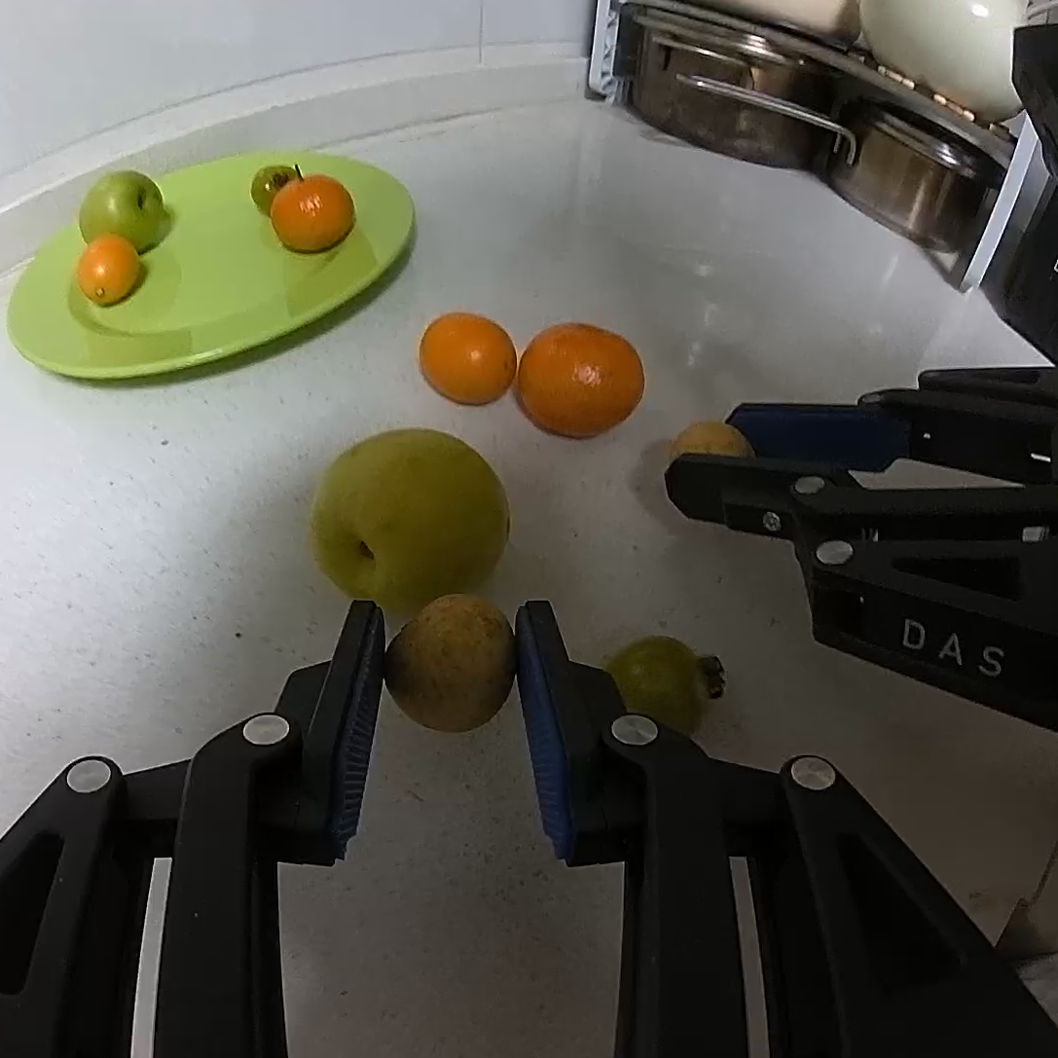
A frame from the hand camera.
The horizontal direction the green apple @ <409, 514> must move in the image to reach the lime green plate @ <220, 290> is left.
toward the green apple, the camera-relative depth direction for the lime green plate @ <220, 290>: closer
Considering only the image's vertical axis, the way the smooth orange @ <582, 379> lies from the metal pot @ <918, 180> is down.
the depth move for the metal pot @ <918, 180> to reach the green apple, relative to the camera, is closer
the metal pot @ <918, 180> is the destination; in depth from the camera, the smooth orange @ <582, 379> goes farther
